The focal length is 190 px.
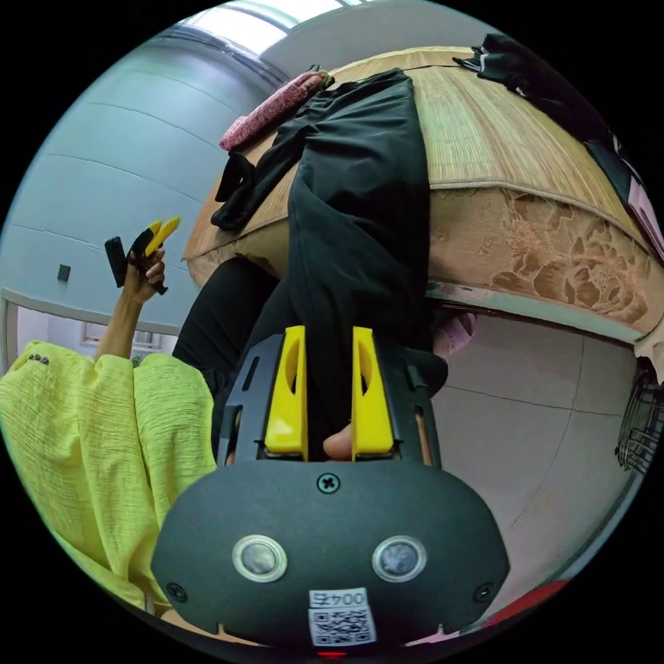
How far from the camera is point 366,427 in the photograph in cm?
6.6

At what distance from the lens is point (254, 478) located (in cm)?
4.4

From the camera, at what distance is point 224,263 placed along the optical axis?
1.347 feet

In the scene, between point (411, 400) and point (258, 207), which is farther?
point (258, 207)

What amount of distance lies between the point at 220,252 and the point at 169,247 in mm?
1036

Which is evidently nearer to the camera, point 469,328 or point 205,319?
point 205,319

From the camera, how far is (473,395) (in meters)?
0.512

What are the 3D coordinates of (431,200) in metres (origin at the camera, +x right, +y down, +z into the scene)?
(0.113, -0.155, 0.170)

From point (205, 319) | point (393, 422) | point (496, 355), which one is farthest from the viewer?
point (496, 355)

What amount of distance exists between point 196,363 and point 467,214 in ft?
1.579

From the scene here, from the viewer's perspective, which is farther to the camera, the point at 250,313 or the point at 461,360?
the point at 461,360

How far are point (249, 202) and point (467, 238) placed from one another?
18.23 inches

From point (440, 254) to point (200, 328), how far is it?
0.430 metres

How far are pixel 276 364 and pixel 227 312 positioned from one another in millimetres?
329

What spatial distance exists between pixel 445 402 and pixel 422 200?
60.8 centimetres

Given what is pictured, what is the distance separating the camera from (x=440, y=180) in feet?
0.503

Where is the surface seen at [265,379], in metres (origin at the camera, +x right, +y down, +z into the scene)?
(-0.030, 0.019, 0.082)

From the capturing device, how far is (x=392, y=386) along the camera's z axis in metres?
0.080

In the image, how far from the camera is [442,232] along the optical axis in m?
0.190

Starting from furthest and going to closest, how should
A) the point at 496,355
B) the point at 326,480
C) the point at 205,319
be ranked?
the point at 496,355 → the point at 205,319 → the point at 326,480

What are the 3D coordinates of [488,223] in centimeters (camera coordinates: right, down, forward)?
(17.4, -12.6, 14.9)

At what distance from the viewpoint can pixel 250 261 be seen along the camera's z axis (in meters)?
0.413

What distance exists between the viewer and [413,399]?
0.244ft
